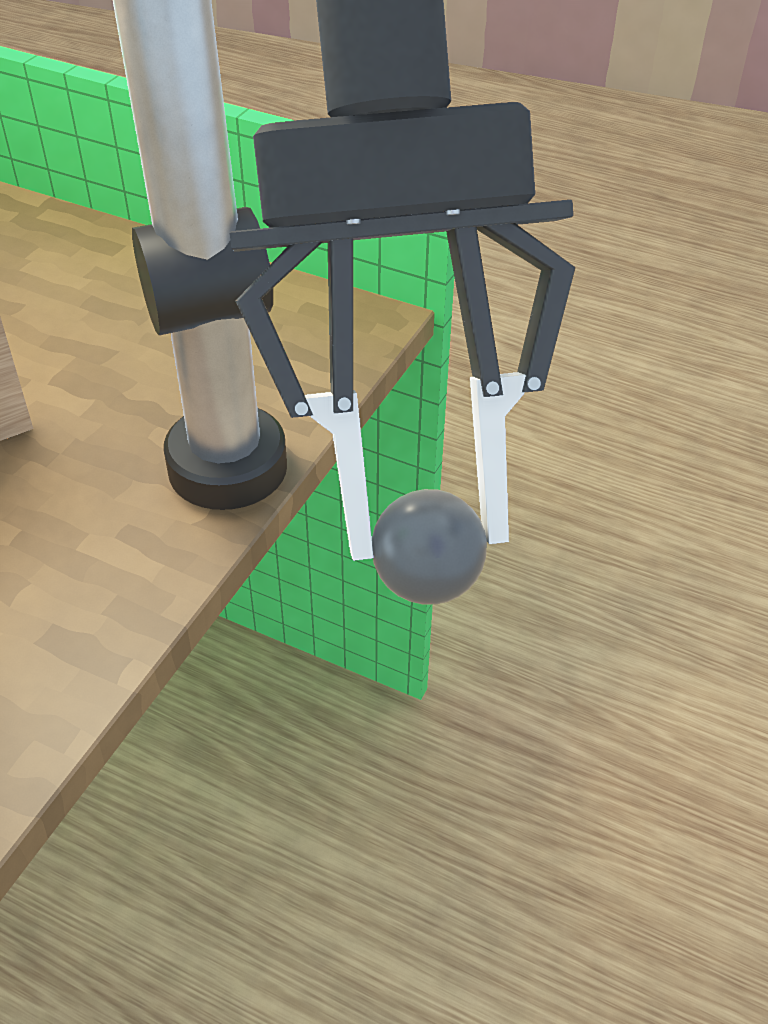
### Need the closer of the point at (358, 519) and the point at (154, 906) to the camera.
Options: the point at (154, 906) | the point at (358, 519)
the point at (358, 519)

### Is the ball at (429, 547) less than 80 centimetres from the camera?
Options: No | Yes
Yes

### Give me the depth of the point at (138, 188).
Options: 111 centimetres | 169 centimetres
111 centimetres

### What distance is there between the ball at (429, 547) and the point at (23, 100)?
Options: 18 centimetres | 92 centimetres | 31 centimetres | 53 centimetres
92 centimetres

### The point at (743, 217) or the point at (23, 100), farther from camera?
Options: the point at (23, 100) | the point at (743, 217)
the point at (743, 217)

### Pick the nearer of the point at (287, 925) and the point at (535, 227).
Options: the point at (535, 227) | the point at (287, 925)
the point at (287, 925)

